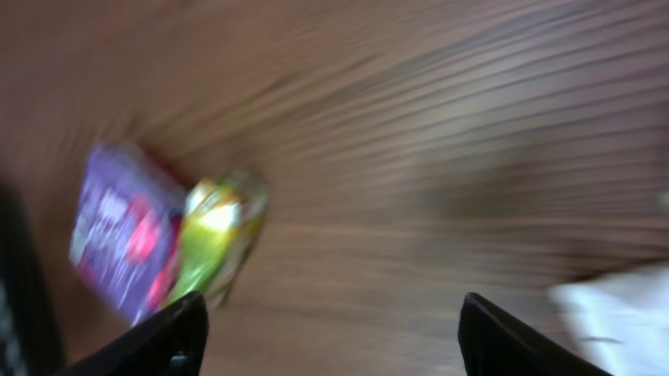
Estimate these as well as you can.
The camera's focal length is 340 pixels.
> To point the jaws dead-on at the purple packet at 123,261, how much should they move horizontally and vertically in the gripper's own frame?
The sideways and vertical offset from the gripper's axis to the purple packet at 123,261 is 18.3cm to the left and 11.1cm down.
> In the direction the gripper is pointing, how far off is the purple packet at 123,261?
Still 16.8cm.
